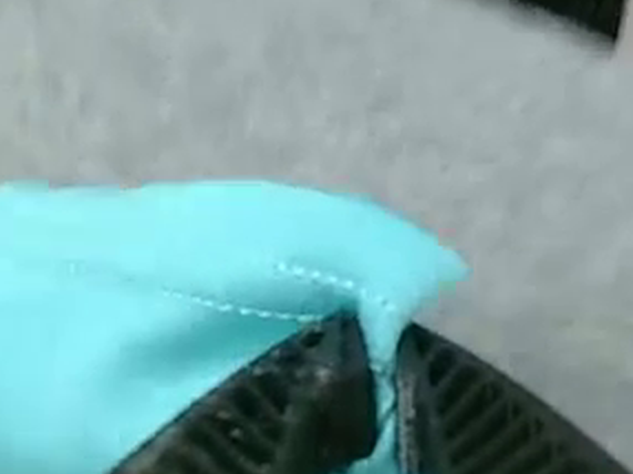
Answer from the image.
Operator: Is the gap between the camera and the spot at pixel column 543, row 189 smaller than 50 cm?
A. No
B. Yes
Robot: B
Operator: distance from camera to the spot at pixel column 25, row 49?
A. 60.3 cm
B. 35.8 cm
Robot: B
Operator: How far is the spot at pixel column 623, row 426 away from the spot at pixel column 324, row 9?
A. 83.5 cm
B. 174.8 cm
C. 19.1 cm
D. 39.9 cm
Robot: C
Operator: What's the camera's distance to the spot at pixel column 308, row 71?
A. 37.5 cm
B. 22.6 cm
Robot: A
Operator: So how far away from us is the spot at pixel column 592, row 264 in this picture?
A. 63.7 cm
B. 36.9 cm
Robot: B
